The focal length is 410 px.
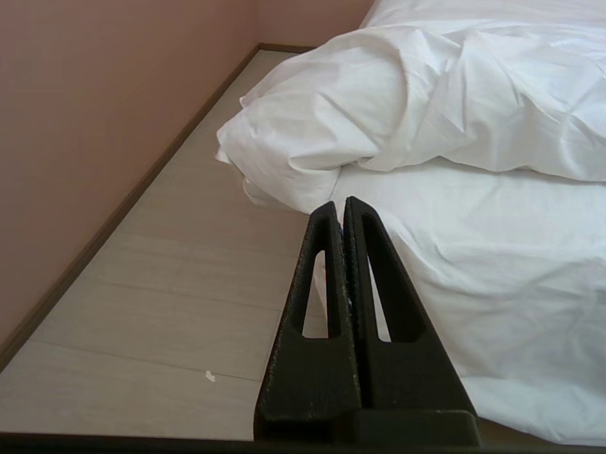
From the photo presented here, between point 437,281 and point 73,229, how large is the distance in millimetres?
983

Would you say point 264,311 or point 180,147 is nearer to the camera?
point 264,311

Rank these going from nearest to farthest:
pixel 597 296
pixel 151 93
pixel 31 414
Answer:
pixel 597 296 → pixel 31 414 → pixel 151 93

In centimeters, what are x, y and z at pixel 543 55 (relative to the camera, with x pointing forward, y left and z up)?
(45.7, -26.9, 19.1)

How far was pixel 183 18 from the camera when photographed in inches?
60.58

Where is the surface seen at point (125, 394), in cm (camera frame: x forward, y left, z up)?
(86.2, 37.4, -35.4)

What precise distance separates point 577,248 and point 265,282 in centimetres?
78.5

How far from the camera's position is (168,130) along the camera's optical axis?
60.43 inches

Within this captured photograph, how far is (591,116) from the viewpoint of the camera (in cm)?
42.3

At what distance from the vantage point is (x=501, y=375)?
528 millimetres

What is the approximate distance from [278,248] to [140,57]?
747mm

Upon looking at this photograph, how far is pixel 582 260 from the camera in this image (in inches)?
16.73

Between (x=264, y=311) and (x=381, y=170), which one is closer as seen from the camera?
(x=381, y=170)

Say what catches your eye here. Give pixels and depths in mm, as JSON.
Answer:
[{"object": "duvet", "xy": [468, 101], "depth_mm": 427}]

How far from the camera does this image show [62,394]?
0.86 metres

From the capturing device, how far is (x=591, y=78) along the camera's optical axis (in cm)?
42.3

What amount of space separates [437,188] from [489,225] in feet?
0.23

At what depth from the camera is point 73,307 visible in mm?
1028
